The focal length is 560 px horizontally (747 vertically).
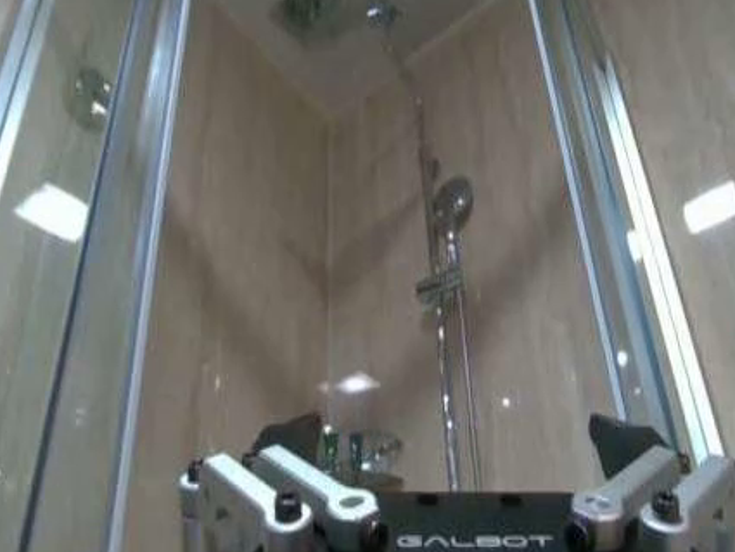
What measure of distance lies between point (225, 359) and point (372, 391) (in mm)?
377

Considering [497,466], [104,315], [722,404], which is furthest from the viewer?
[497,466]

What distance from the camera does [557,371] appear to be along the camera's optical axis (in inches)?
46.26

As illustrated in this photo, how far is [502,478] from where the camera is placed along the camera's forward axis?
115.0cm

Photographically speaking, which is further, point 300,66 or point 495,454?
point 300,66

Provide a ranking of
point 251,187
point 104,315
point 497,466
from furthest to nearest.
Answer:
point 251,187 > point 497,466 > point 104,315

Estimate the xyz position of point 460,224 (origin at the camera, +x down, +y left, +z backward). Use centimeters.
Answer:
(-10.1, -24.3, -143.2)

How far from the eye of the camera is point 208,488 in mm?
163

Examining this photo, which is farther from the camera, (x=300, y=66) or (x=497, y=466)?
(x=300, y=66)

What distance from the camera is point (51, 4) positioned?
3.719ft

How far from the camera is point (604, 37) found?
1.312m

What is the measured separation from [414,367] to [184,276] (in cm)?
55.8

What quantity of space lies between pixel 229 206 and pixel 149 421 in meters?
0.483

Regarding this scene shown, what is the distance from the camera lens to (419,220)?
152.6 cm

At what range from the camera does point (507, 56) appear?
1.498 meters

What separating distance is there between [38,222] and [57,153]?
0.105m

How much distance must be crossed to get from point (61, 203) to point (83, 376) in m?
0.520

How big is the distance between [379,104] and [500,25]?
425 mm

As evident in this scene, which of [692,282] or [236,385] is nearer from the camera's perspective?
[692,282]

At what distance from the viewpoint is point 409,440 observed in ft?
4.475

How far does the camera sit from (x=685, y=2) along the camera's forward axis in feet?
3.990

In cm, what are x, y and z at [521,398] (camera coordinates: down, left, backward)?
(20.0, -33.8, -121.1)

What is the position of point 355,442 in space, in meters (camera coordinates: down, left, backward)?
(0.293, 0.023, -1.362)
